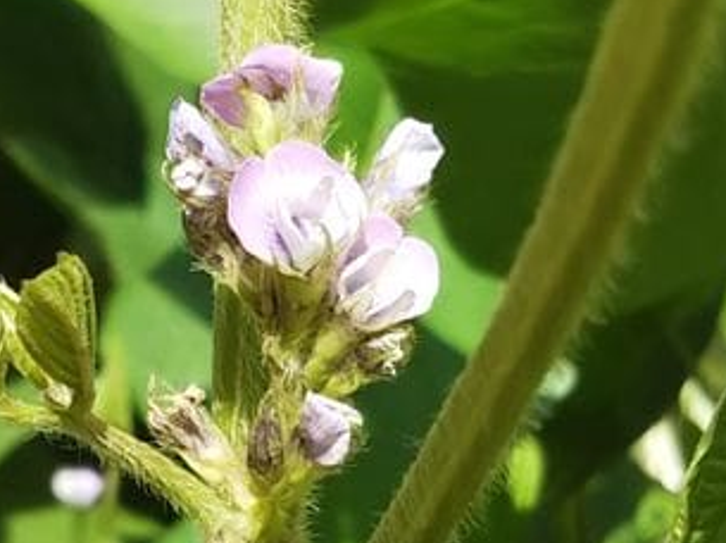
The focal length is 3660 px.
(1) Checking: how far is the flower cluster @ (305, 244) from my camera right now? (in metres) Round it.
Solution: 0.18
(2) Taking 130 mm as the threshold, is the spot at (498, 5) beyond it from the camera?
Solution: Yes.
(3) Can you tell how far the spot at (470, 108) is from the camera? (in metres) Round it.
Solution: 0.26
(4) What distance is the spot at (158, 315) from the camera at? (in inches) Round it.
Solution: 11
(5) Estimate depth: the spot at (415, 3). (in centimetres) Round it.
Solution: 25
